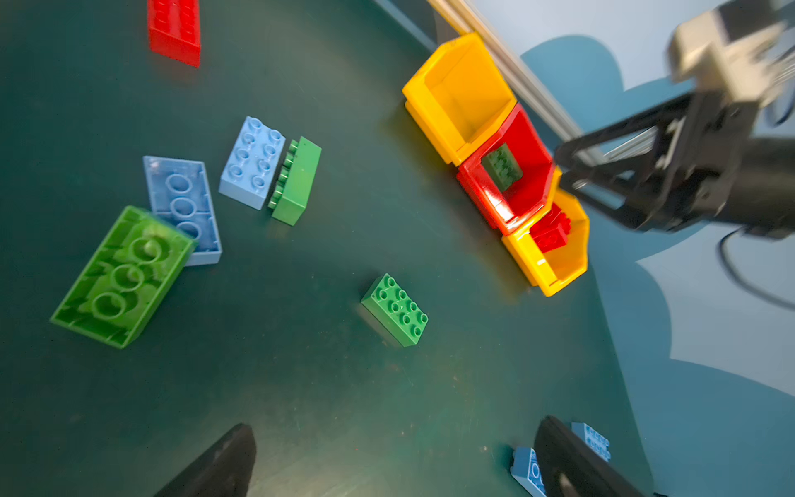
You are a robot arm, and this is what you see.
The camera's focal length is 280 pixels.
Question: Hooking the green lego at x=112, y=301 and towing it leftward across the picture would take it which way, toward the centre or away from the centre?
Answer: Away from the centre.

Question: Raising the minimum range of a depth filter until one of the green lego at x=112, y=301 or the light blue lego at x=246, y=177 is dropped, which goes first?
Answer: The green lego.

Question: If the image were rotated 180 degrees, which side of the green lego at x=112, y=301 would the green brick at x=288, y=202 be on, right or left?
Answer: Left.

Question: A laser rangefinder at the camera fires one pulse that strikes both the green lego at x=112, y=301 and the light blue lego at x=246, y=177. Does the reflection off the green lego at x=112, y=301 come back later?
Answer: No.

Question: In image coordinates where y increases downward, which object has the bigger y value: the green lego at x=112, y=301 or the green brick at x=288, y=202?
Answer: The green lego.

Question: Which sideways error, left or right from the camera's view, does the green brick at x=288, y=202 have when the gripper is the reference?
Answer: Left.

